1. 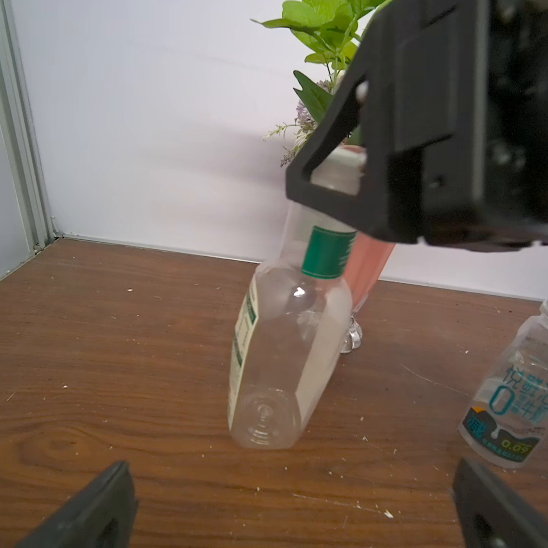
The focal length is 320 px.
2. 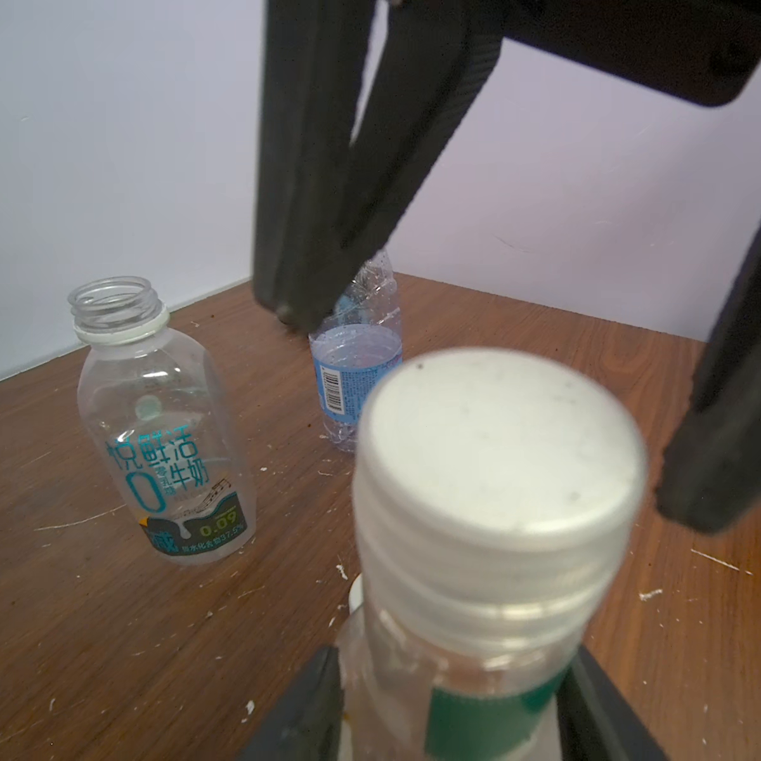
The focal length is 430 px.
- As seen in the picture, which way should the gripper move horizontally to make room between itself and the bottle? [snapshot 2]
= right
